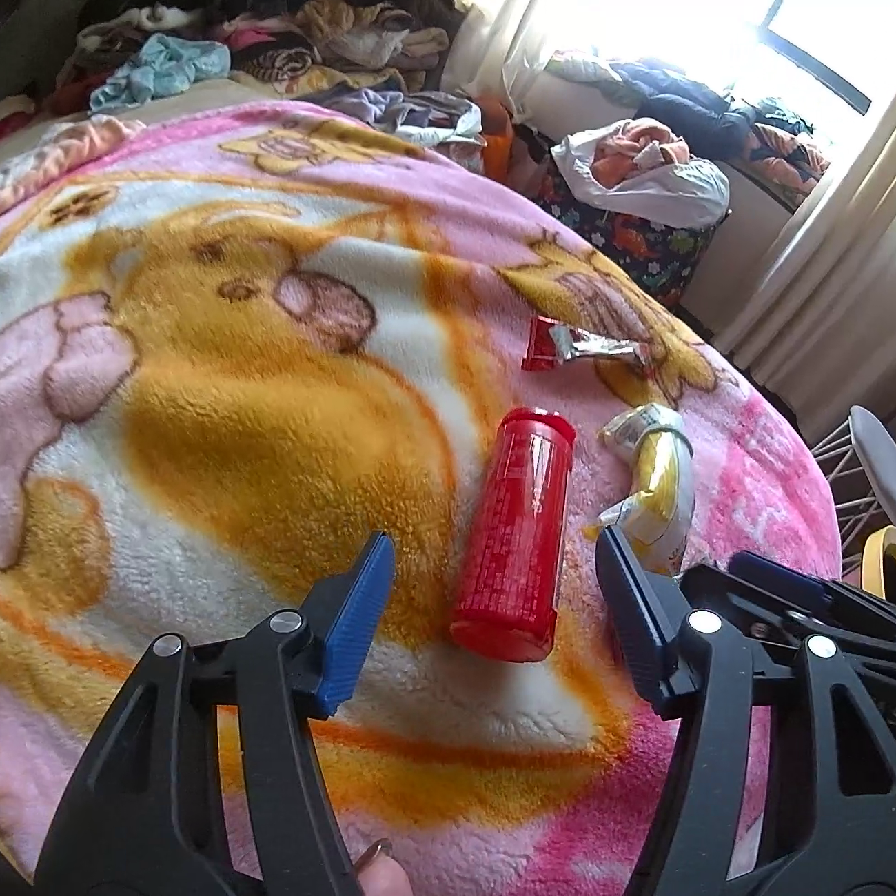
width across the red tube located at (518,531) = 0.03 m.
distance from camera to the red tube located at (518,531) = 0.13 m.
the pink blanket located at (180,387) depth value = 0.14 m.
